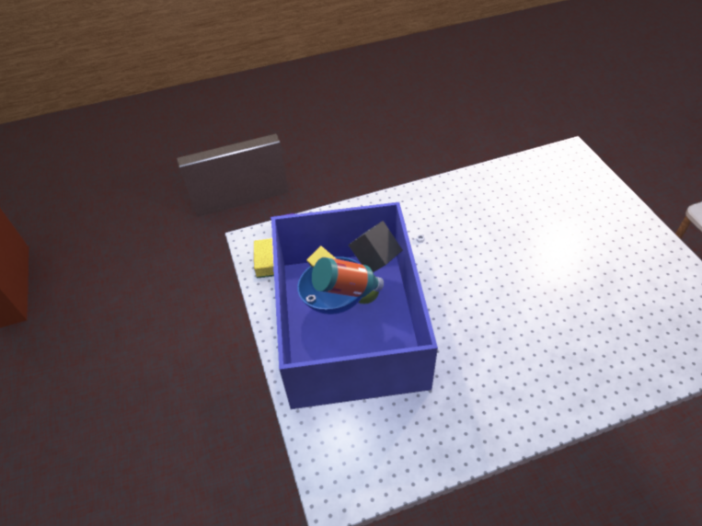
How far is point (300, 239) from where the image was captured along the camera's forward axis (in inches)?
53.78

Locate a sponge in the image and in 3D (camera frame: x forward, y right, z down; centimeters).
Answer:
(263,257), at (140.2, -21.6, -1.2)

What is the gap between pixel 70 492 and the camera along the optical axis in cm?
200.7

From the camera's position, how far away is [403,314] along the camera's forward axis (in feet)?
4.33

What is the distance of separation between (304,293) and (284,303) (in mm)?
52

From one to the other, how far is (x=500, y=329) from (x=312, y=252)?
0.48 metres

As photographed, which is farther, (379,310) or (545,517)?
(545,517)

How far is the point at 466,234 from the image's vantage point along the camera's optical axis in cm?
147.6

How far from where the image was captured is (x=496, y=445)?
43.89 inches

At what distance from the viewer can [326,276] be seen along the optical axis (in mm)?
1118

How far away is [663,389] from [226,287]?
72.96 inches

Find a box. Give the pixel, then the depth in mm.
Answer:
[375, 247], 1224 mm

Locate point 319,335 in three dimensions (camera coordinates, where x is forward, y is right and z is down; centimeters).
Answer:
(129.4, -7.2, 16.5)

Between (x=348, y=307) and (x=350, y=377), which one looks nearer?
(x=350, y=377)

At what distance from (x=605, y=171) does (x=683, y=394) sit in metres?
0.69

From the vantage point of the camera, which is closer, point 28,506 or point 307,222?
point 307,222

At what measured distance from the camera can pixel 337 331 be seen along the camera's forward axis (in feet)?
4.26

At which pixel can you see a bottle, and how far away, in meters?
(344, 278), 1.123 meters

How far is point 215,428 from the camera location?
213.8cm

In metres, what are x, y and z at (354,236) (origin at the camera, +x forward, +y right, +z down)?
(1.383, 0.009, -0.064)
